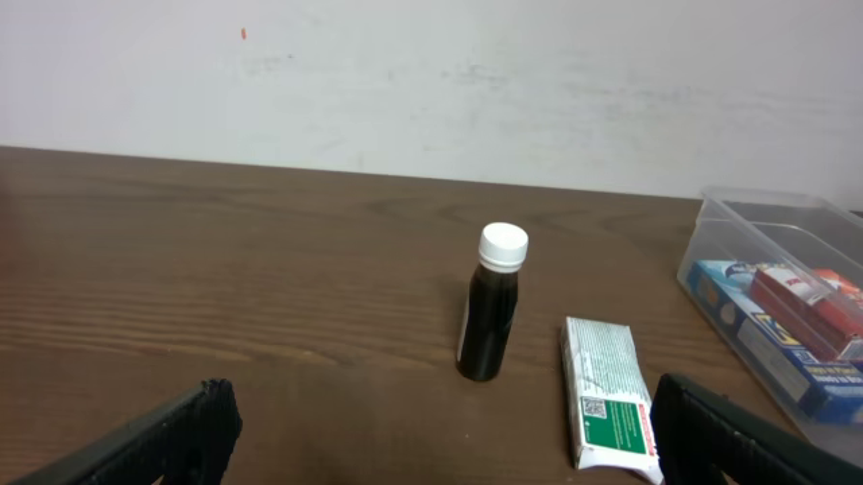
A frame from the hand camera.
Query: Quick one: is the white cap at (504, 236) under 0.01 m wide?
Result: no
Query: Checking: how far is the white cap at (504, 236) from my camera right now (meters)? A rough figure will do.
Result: The depth is 0.27 m.
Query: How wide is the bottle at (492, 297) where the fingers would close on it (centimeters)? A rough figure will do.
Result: I'd say 3 cm.
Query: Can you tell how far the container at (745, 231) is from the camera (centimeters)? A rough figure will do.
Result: The camera is 35 cm from the container at (745, 231).
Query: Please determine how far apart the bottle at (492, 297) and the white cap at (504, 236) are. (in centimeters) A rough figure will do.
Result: About 4 cm apart.
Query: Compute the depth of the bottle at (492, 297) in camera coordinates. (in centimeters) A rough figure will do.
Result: Around 28 cm.
